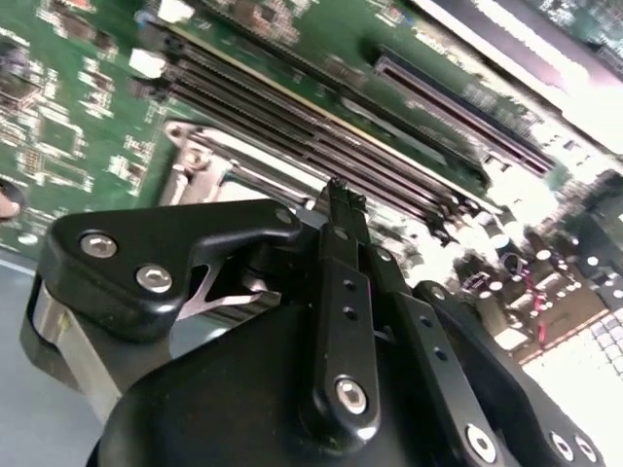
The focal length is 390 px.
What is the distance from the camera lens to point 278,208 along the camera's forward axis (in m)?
0.12

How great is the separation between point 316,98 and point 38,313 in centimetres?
9.9

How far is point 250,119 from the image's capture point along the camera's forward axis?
15.9 centimetres

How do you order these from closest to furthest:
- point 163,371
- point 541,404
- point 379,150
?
point 163,371 < point 541,404 < point 379,150

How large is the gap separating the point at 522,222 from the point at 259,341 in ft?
0.55

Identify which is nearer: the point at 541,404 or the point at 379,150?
the point at 541,404

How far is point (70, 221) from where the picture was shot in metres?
0.07

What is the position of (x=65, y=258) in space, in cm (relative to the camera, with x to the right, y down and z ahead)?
(-4.2, 0.5, 6.7)

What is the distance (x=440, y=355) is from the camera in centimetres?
8.2

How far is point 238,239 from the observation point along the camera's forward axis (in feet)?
0.32

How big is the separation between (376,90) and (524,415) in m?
0.12

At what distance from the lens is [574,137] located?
89 mm

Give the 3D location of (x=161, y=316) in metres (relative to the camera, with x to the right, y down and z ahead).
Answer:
(-0.026, 0.015, 0.068)

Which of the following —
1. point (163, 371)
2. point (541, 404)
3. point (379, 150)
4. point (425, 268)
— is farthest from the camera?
point (425, 268)

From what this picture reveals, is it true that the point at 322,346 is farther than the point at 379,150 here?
No

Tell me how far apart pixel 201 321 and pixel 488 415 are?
0.19m

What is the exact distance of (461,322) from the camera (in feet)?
0.34

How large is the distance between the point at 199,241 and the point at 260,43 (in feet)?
0.29

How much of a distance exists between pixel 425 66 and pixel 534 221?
0.10 m

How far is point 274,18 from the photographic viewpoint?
0.14 meters

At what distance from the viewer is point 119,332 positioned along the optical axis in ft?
0.23

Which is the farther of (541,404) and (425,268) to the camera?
(425,268)

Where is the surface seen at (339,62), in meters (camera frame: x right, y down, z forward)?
(0.011, -0.065, 0.148)
